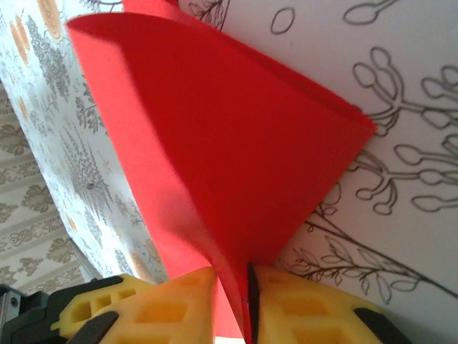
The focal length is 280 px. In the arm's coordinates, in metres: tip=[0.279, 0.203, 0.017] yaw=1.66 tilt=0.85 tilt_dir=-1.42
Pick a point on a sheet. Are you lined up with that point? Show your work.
Sheet: at (215, 129)
Spot straight below the gripper: (234, 278)
Offset right in the image ≈ 0.001 m
Offset up in the image ≈ 0.054 m
Image right, in the arm's axes = (cos(yaw), sin(yaw)) = (cos(1.66), sin(1.66)) = (-0.089, 0.996)
Image up, in the arm's axes = (-sin(yaw), cos(yaw)) = (-0.996, -0.089)
Move = offset right * image right + offset up * image up = 0.001 * (-0.089, 0.996) + 0.054 * (-0.996, -0.089) = (-0.054, -0.004) m
Target = tip + move = (0.279, 0.203) + (-0.054, -0.004) = (0.225, 0.199) m
Distance to move = sqrt((-0.054)^2 + (-0.004)^2) = 0.054 m
Lined up (within 0.02 m)? 0.054 >= 0.02, so no
